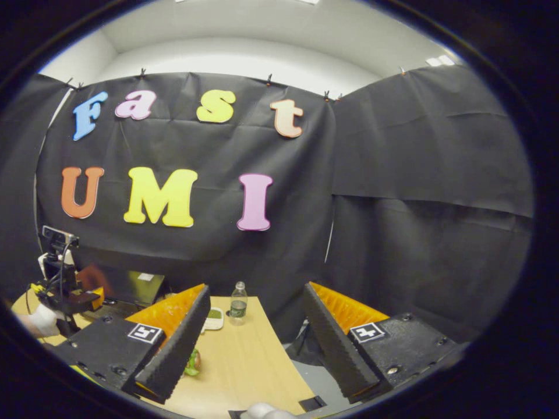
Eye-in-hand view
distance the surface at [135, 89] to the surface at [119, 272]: 1.114 metres
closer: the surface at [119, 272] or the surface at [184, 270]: the surface at [119, 272]
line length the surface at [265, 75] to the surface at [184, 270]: 1.377 metres
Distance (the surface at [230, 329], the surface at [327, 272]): 0.602 metres
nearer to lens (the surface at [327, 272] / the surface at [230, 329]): the surface at [230, 329]
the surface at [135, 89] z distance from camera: 0.608 metres
